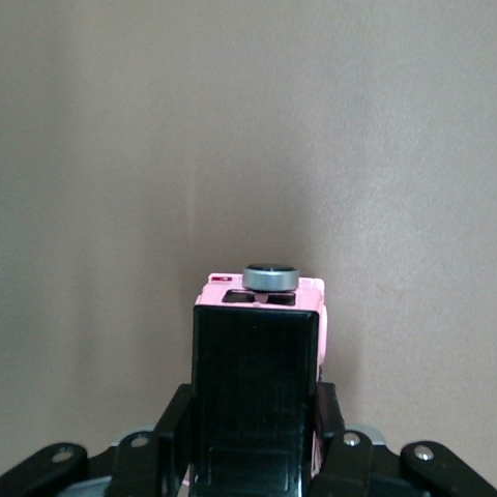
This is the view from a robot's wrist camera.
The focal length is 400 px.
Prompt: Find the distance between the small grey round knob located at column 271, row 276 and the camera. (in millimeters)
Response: The small grey round knob located at column 271, row 276 sits about 137 mm away.

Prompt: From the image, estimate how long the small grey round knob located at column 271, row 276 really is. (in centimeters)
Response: Looks like 1.9 cm.

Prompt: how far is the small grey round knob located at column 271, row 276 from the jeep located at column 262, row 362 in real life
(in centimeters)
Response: approx 2.9 cm

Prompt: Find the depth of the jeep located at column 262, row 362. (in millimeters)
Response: Maybe 126 mm.

